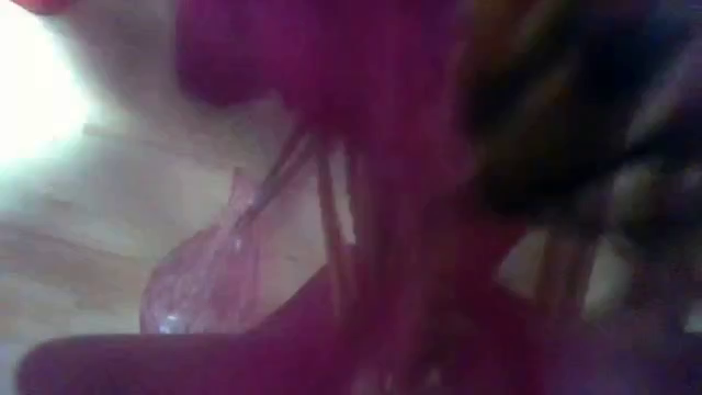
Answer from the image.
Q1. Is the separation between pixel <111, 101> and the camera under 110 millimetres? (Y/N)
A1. N

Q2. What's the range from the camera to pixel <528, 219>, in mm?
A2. Roughly 219 millimetres.

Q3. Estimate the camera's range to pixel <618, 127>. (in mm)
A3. Close to 210 millimetres.

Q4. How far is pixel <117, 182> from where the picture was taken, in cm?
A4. Maybe 24.5 centimetres.

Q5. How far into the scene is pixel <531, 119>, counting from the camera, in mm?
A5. Depth: 220 millimetres.

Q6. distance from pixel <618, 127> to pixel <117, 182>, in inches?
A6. It comes to 12.8 inches.

